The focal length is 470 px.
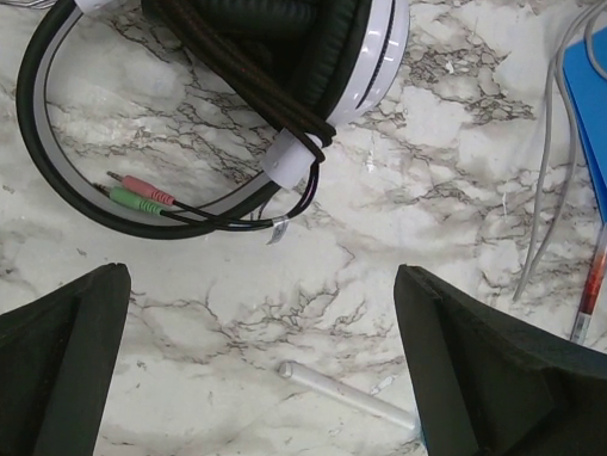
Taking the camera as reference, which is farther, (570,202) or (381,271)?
(570,202)

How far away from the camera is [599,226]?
0.428 m

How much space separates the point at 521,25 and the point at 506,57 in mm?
29

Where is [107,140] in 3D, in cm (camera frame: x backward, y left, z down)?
(-27.5, 11.8, -5.3)

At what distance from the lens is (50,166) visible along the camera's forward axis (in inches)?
9.27

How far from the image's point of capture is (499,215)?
0.387m

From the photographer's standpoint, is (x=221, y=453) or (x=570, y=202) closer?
(x=221, y=453)

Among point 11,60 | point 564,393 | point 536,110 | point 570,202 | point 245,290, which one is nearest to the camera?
point 564,393

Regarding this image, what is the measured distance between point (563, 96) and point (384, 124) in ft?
0.558

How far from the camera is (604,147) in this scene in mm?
408

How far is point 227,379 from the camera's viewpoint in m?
0.323

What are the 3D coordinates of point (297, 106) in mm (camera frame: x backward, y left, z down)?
(-236, 3, -61)

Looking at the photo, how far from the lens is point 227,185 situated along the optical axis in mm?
306

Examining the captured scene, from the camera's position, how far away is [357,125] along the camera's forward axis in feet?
1.089

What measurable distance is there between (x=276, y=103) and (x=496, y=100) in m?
0.218

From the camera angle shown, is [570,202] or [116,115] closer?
[116,115]

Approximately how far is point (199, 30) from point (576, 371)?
0.195 m

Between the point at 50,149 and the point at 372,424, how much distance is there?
30.0cm

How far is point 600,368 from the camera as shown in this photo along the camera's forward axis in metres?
0.070

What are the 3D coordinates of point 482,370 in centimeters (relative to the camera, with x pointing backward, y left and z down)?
(-8.8, -3.3, 2.6)

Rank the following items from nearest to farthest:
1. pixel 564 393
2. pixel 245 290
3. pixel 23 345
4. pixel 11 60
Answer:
pixel 564 393
pixel 23 345
pixel 11 60
pixel 245 290

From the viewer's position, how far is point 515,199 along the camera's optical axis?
1.281 feet

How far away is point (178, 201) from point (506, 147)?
26.2cm
